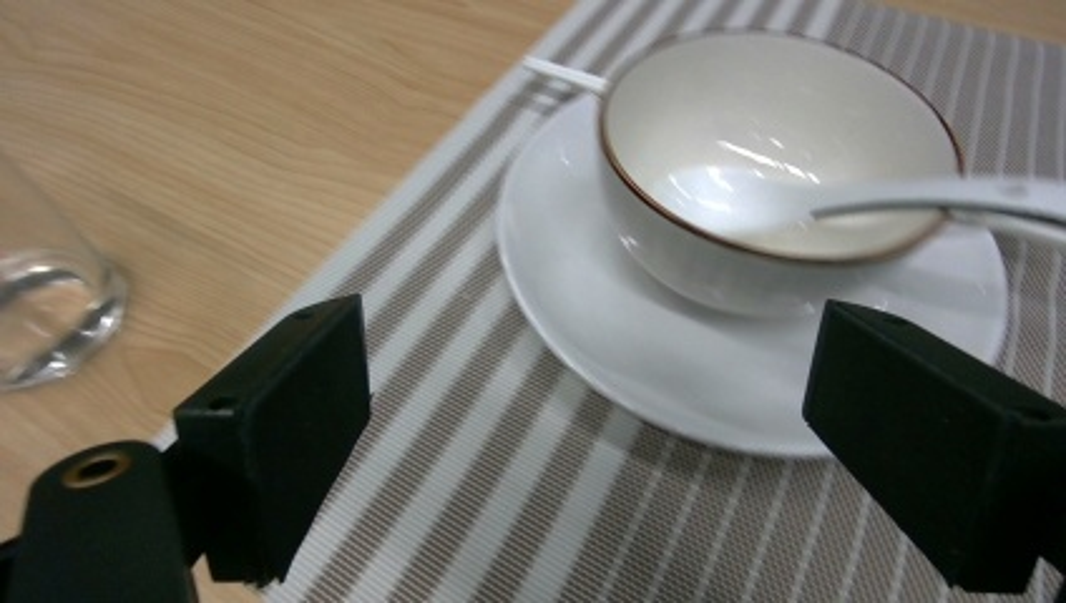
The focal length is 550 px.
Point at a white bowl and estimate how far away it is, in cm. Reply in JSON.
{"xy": [765, 104], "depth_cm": 21.4}
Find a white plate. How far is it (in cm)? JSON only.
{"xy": [700, 368], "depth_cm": 20.5}
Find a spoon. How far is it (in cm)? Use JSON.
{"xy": [737, 204], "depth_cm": 21.7}
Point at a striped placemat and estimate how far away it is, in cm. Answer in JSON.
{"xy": [516, 496], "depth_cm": 18.5}
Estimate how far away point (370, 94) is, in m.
0.307
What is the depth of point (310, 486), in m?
0.075
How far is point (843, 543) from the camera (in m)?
0.175
